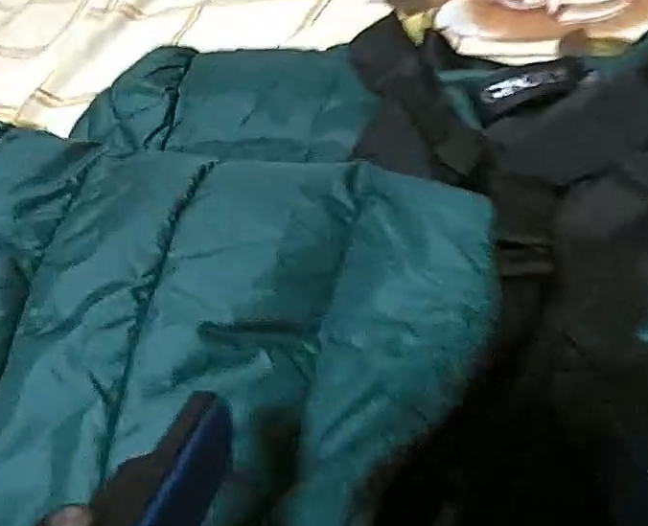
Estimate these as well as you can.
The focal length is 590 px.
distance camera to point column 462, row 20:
282 mm
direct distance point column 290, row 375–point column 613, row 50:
222 mm
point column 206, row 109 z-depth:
260 mm
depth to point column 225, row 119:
252 mm
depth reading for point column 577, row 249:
164 mm
